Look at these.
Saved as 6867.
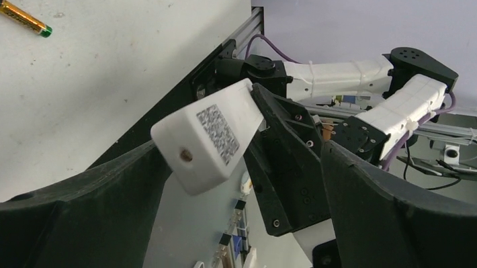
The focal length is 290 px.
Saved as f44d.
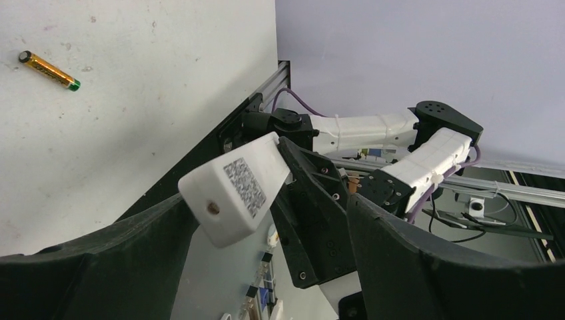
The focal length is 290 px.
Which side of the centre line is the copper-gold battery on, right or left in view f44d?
left
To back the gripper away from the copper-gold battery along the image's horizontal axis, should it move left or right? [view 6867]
right
